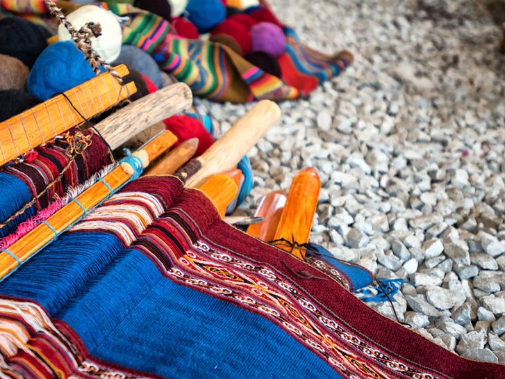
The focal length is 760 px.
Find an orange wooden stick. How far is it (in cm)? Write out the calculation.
Location: (299, 209)
Endpoints: (292, 253), (310, 167)
Size in the image = sqrt((310 - 292)^2 + (253 - 167)^2) = 88 px
Actual size ≈ 10.1 cm
Depth = focal length * actual size / size in the image = 760 * 10.1 / 88 = 87.2 cm
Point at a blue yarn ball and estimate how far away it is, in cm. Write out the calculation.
Location: (58, 70)
Endpoints: (28, 89), (83, 55)
Size in the image = sqrt((83 - 28)^2 + (89 - 55)^2) = 65 px
Actual size ≈ 7.7 cm
Depth = focal length * actual size / size in the image = 760 * 7.7 / 65 = 90.0 cm
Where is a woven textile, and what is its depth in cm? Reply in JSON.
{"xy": [162, 45], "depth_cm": 118.1}
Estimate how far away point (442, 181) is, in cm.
107.6
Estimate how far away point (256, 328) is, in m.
0.694
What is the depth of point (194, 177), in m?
0.849
